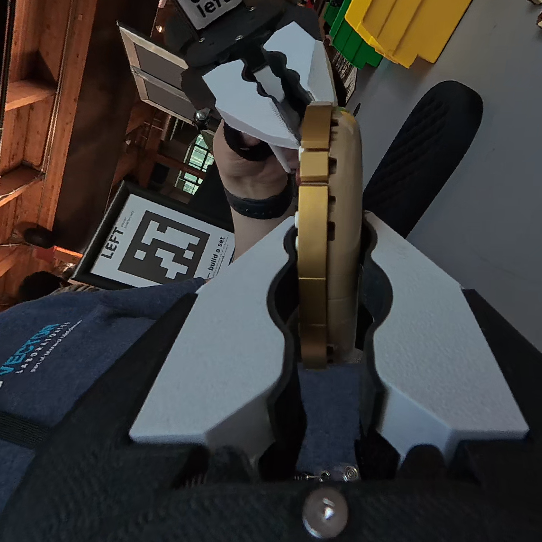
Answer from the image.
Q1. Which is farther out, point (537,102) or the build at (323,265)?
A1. Point (537,102) is deeper.

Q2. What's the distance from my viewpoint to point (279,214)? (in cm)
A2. Somewhere near 34 cm.

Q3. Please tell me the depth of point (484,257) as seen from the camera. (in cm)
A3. Around 22 cm.

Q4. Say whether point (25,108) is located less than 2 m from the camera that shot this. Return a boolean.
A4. False

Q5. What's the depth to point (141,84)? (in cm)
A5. Approximately 81 cm.

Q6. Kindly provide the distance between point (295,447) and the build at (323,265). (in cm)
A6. approx 18 cm

